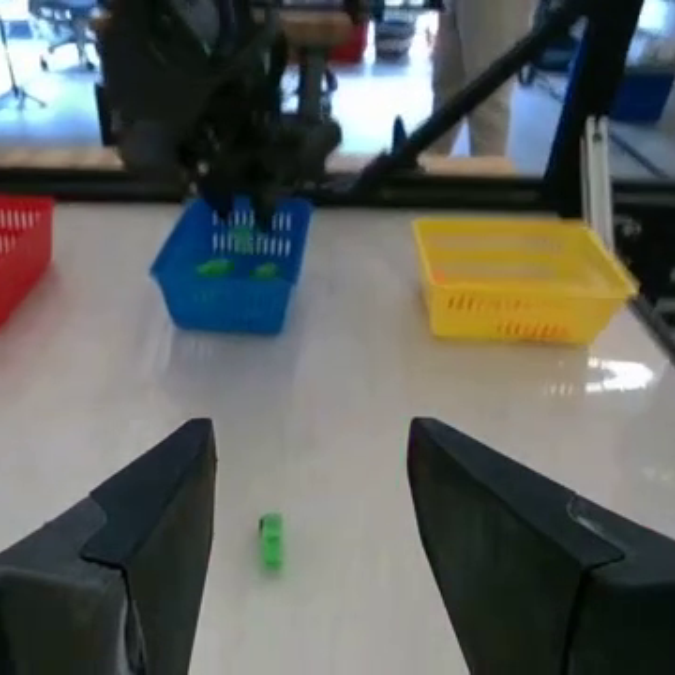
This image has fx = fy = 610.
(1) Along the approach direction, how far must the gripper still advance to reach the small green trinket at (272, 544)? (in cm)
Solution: Roughly 17.7 cm.
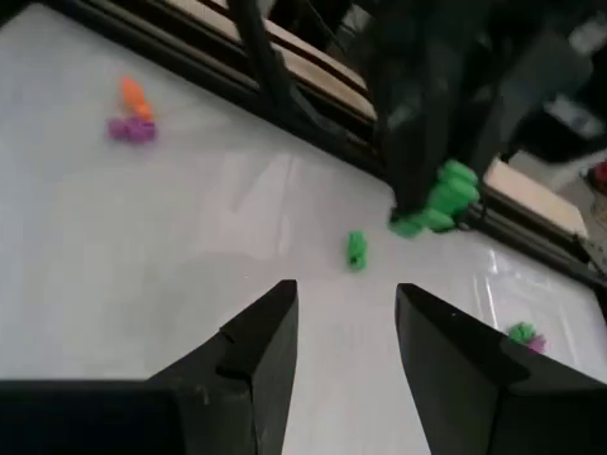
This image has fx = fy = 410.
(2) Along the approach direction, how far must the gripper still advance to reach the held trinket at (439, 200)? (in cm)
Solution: Roughly 3.9 cm.
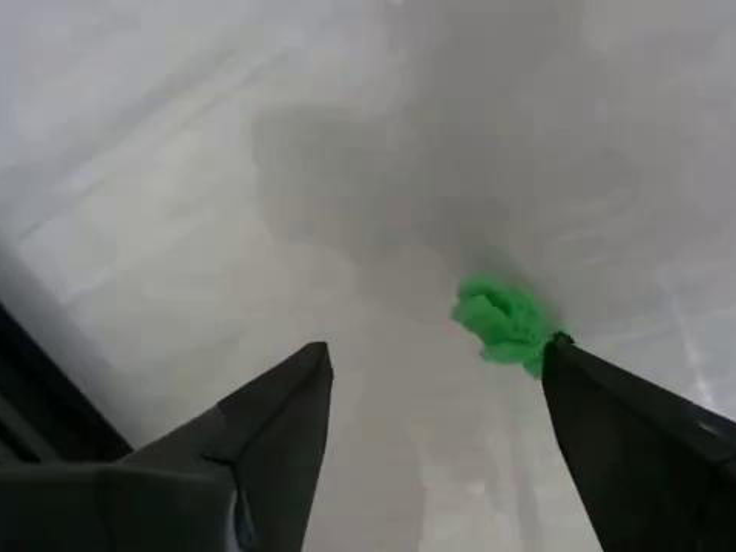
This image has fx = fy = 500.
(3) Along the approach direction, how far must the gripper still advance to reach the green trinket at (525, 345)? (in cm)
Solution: Roughly 1.2 cm.
